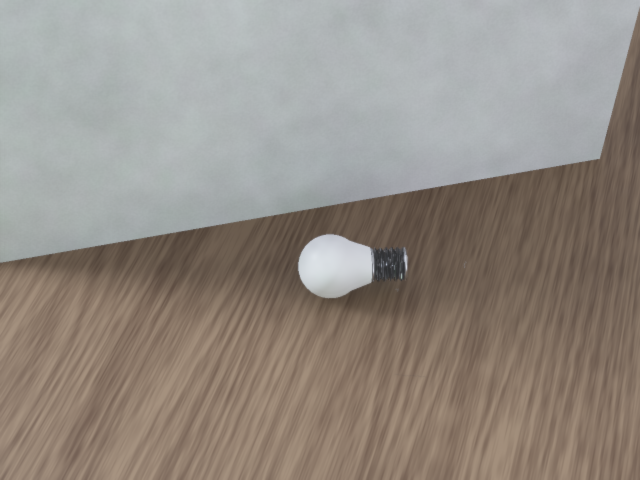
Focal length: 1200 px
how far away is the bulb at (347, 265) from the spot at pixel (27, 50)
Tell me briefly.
That's roughly 12.1 cm.
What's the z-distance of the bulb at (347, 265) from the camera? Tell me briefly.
Around 39.2 cm.
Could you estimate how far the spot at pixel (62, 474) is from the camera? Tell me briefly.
Approximately 35.6 cm.
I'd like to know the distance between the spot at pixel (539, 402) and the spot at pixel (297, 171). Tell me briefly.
Somewhere around 11.5 cm.
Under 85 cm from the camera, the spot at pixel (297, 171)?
Yes.
